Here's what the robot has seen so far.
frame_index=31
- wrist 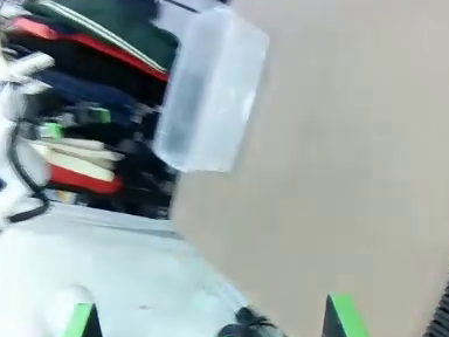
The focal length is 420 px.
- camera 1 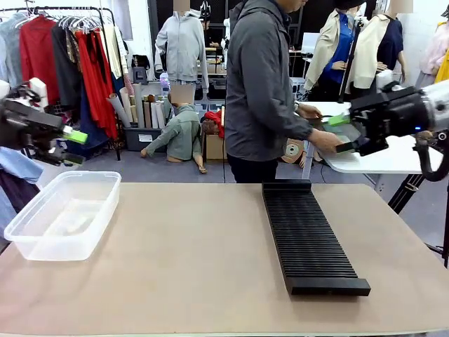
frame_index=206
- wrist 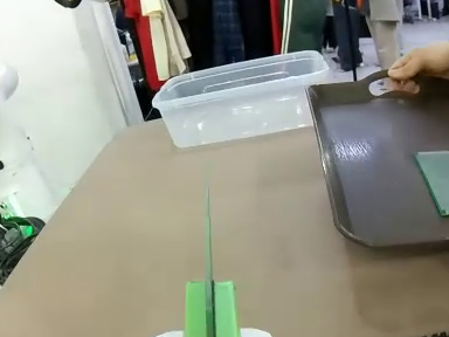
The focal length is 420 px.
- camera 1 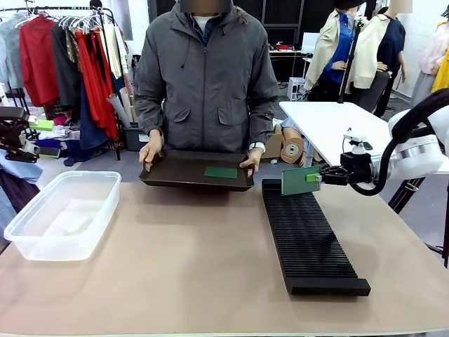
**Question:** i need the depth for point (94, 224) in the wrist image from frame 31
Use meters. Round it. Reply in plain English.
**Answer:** Measured from the camera, point (94, 224) in the wrist image from frame 31 is 2.05 m away.

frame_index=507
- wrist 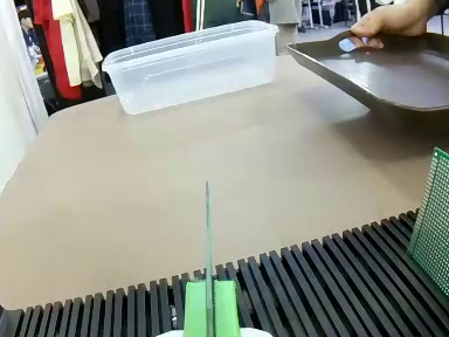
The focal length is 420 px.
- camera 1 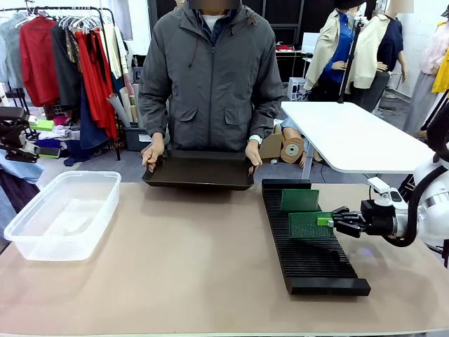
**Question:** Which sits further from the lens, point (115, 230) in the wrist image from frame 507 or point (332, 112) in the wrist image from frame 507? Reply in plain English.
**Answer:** Between point (332, 112) in the wrist image from frame 507 and point (115, 230) in the wrist image from frame 507, the more distant from the lens is point (332, 112) in the wrist image from frame 507.

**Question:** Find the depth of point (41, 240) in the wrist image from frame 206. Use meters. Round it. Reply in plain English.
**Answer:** Point (41, 240) in the wrist image from frame 206 has a depth from the camera of 0.59 m.

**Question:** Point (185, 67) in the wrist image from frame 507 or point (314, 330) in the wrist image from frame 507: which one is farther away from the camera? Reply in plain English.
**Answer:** Of the two, point (185, 67) in the wrist image from frame 507 and point (314, 330) in the wrist image from frame 507, the farther is point (185, 67) in the wrist image from frame 507.

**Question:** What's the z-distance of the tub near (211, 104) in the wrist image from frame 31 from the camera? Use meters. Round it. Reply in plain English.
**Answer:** Along the camera's viewing axis, the tub near (211, 104) in the wrist image from frame 31 is 0.76 m out.

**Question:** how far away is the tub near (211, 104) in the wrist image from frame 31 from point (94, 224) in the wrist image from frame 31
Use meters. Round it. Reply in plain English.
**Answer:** A straight line from point (94, 224) in the wrist image from frame 31 to the tub near (211, 104) in the wrist image from frame 31 would be 1.49 m long.

